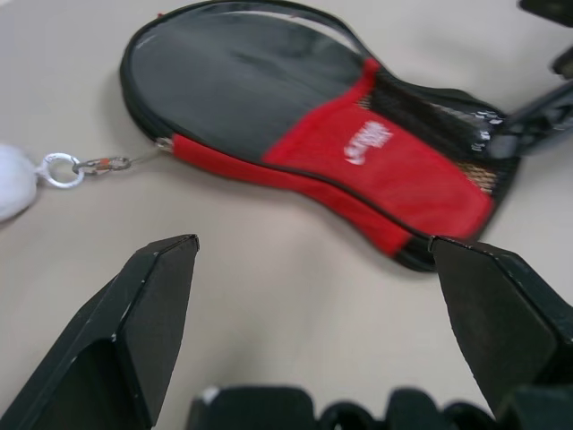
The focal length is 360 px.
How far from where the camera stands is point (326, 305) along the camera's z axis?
6.84 inches

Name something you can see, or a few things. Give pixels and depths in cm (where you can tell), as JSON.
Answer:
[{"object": "case", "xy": [295, 116], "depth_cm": 23.7}, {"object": "small ring", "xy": [60, 169]}]

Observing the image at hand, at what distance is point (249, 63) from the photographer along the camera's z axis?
0.850 feet

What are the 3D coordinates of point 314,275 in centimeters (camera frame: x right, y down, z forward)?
(1.5, 3.0, 18.4)

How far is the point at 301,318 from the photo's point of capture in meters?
0.167

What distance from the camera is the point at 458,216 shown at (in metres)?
0.203

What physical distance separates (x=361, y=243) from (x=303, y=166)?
0.057 meters

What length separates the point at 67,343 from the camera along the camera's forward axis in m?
0.058

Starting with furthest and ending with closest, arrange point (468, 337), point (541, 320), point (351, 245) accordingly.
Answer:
point (351, 245), point (468, 337), point (541, 320)

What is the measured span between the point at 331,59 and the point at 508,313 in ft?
0.806

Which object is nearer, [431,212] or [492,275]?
[492,275]

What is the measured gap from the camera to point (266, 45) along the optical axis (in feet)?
0.890

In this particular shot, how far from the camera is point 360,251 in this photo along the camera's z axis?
19.5cm

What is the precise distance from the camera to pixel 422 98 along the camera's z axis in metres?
0.242

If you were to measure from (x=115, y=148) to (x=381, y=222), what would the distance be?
166 millimetres

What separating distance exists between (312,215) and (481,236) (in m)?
0.099

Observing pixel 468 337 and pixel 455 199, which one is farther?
pixel 455 199

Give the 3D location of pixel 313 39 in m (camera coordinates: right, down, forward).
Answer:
(0.022, -0.141, 0.280)
